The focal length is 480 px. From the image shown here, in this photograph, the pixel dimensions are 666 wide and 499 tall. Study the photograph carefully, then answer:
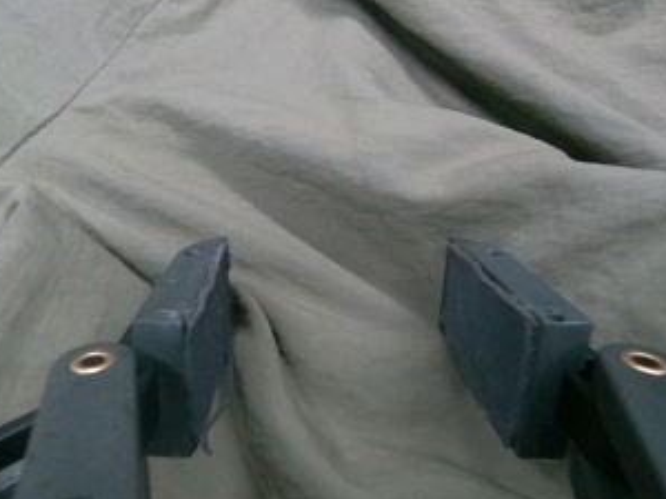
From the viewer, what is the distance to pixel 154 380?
68 millimetres

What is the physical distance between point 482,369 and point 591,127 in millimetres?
96

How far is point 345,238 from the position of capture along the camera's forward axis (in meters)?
0.126

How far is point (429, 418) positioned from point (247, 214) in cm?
6.7

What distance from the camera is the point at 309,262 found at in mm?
119

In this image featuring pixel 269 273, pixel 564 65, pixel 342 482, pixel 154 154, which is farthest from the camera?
pixel 564 65

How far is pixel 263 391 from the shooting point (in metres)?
0.098

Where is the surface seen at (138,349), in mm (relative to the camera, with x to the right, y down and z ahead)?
(-29, 15, 69)

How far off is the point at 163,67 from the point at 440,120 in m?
0.095

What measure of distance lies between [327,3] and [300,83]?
4.1 cm

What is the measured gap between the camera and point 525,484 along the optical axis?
0.094 meters

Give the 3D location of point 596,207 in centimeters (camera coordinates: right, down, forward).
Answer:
(6.2, -1.0, 11.9)

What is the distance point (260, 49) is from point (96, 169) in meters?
0.073

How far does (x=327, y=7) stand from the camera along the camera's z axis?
0.580 feet

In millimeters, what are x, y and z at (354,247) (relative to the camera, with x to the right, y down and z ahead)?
(5, -1, 125)

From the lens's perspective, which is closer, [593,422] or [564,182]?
[593,422]

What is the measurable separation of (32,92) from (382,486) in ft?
0.523

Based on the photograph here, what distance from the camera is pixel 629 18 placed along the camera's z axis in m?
0.180

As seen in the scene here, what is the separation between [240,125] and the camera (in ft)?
0.437

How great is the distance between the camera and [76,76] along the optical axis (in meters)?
0.157

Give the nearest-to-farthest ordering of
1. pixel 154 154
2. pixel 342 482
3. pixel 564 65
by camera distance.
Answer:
pixel 342 482 → pixel 154 154 → pixel 564 65

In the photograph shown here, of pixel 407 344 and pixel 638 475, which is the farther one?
pixel 407 344

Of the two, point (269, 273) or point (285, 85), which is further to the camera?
point (285, 85)
